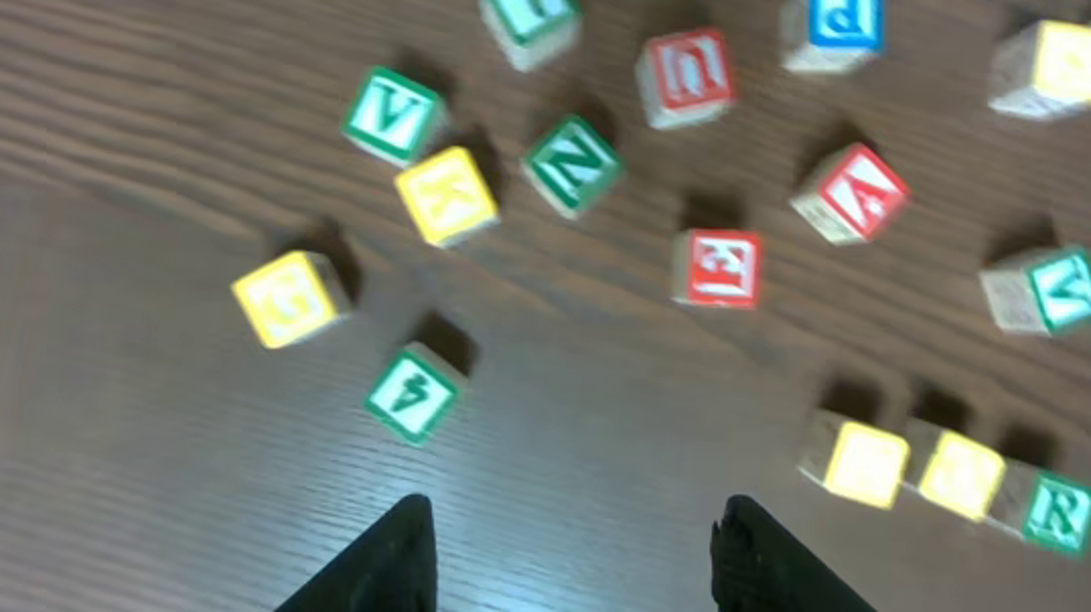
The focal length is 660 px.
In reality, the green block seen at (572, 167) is 33 mm wide.
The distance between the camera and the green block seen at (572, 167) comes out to 265 mm.
